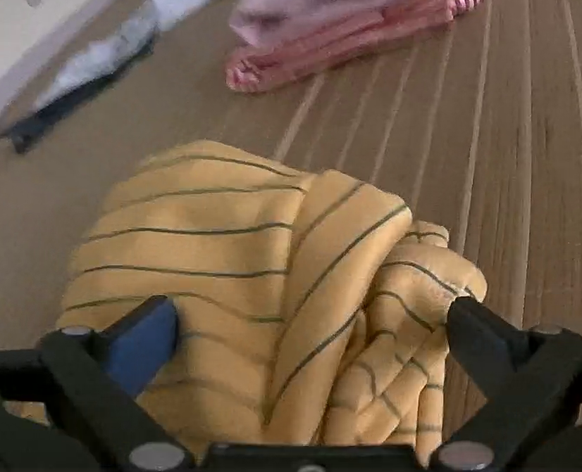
### Which is further into the scene, the point at [172, 1] or the spot at [134, 264]?
point at [172, 1]

### How far does the camera sit from the spot at [572, 254] in cm? Digits only.
17.9

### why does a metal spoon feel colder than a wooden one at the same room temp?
Metal conducts heat away from your hand faster than wood does.

### Which one's further back, the spot at [461, 103] or the spot at [43, 247]?
spot at [43, 247]

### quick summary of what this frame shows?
A wrist camera view of a bunched yellow cloth with dark stripes between the gripper fingers, on a brown striped surface with a pink cloth behind it.

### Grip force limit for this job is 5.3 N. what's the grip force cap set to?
The grip force cap is 5.3 N.

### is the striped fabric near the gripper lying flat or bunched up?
bunched up

### which of the spot at [549, 40] and the spot at [235, 117] does the camera see from farther away
spot at [235, 117]

